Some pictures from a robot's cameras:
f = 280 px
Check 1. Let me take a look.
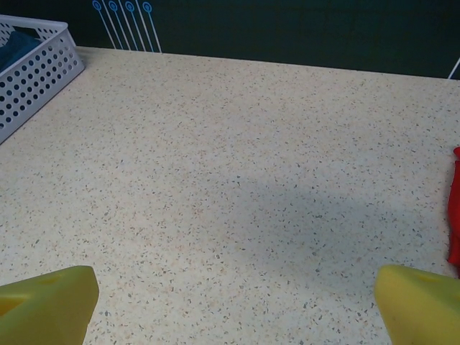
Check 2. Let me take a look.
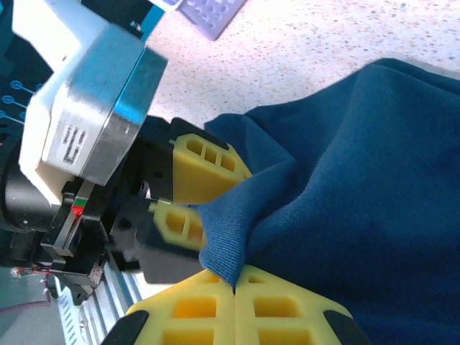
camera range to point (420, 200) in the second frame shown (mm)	180
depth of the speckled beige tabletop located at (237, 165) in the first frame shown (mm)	369
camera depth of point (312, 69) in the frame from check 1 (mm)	470
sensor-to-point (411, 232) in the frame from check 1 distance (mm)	291
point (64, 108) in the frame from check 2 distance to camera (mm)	82
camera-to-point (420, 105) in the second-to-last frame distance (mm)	397
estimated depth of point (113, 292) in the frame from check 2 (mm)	395
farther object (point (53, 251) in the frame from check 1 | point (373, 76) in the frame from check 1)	point (373, 76) in the frame from check 1
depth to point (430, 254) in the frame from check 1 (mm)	276
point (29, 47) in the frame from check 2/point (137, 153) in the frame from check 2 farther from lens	point (29, 47) in the frame from check 2
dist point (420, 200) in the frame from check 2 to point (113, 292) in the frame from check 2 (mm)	390
